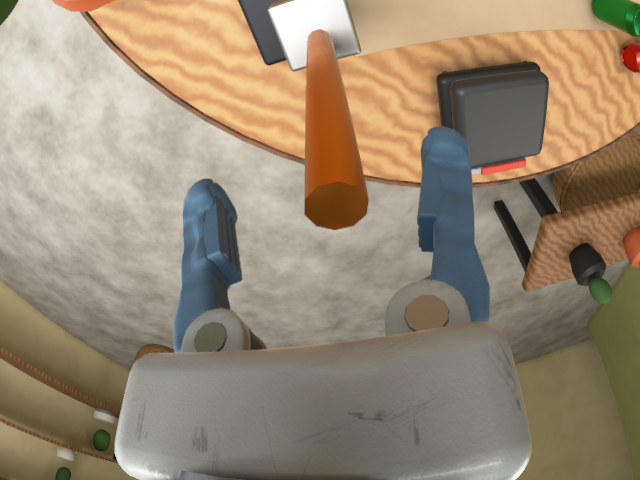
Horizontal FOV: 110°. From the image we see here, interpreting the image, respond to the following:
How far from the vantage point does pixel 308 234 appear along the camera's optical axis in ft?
6.242

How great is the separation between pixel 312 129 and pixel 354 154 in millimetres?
24

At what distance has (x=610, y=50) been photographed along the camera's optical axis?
1.231 ft

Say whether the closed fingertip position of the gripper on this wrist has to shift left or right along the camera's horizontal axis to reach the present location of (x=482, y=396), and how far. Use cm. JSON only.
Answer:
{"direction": "right", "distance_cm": 2.2}

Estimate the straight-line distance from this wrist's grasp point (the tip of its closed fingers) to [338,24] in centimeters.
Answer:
19.6

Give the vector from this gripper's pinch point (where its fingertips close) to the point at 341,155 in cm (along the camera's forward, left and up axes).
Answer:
(-0.9, -0.7, 0.4)

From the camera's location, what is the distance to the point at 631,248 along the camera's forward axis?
41.04 inches

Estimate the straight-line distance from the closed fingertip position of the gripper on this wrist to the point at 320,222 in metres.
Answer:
0.020

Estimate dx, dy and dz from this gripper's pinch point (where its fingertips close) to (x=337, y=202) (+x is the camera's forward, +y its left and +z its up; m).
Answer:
(-0.013, -0.005, -0.012)

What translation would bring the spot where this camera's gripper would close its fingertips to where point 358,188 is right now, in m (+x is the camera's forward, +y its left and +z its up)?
(-0.018, -0.012, -0.008)

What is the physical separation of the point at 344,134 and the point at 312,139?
0.012 m

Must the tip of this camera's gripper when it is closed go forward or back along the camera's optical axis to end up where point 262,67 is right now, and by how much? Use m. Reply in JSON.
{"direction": "forward", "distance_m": 0.333}

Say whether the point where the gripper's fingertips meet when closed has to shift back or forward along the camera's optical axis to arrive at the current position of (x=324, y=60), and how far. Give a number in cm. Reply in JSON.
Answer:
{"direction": "forward", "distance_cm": 5.9}

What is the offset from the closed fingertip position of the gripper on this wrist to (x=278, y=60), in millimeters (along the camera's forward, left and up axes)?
(307, 60, 234)

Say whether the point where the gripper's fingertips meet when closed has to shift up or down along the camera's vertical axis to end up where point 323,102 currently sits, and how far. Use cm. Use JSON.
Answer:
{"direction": "up", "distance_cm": 3.7}

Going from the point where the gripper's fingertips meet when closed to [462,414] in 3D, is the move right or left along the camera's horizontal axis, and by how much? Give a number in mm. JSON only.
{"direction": "right", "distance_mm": 19}

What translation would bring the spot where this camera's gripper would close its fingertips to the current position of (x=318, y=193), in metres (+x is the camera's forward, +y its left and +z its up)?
(-0.016, 0.001, -0.010)

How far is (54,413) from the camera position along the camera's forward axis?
8.133 feet

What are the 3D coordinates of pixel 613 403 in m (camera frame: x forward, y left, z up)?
(3.026, -4.230, -2.356)

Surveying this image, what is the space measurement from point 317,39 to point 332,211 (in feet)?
0.581
